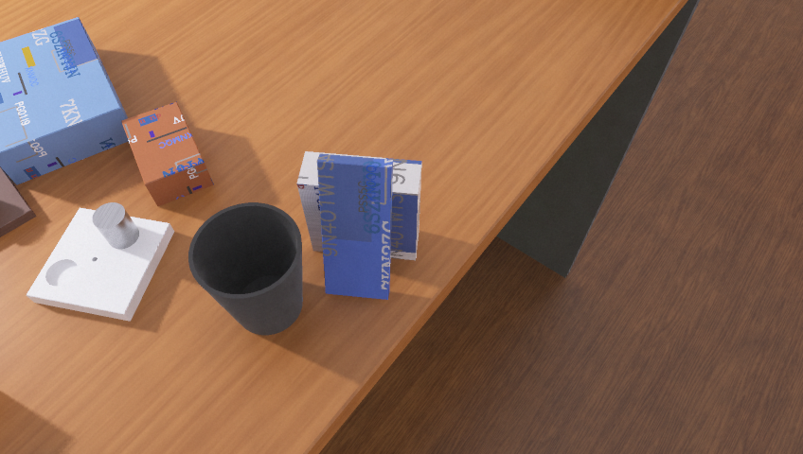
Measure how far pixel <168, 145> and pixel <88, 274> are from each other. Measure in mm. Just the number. 129
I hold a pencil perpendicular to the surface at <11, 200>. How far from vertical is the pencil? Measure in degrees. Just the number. 0
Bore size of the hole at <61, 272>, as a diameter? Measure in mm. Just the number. 25
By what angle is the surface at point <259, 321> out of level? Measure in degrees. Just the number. 82
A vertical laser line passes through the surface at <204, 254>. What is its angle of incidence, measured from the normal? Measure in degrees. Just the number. 82
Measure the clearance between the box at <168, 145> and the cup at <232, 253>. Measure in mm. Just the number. 104
